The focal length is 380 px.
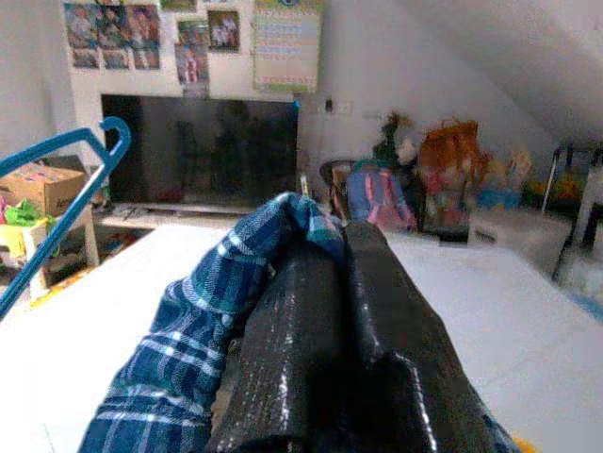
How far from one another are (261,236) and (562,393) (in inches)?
18.22

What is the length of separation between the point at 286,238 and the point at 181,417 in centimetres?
5.1

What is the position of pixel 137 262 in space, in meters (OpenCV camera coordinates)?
(-0.293, 0.069, 0.682)

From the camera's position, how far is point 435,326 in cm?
6.3

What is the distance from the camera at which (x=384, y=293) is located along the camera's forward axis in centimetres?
6.5

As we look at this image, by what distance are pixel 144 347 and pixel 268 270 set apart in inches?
1.65

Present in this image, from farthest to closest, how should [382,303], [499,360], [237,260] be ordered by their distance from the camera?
[499,360], [237,260], [382,303]

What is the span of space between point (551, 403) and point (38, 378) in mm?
522

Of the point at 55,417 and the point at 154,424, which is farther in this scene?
the point at 55,417

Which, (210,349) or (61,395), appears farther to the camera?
(61,395)

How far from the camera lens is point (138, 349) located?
10.0cm

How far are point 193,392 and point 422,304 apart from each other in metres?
0.063

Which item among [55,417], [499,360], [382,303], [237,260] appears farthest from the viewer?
[499,360]

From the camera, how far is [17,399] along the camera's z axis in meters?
0.363

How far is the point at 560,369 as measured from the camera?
44.1 cm

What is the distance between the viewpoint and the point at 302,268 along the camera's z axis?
0.072 m

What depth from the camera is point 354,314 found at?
6.4cm

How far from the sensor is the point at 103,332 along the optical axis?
0.471 meters

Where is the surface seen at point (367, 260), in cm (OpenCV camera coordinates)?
(1.3, 0.7, 7.5)

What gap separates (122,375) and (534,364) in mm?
489

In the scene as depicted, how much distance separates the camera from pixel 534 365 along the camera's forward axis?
444 millimetres

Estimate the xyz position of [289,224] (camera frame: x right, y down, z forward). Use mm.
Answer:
(-2, 0, 82)

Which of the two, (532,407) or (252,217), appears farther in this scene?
(532,407)
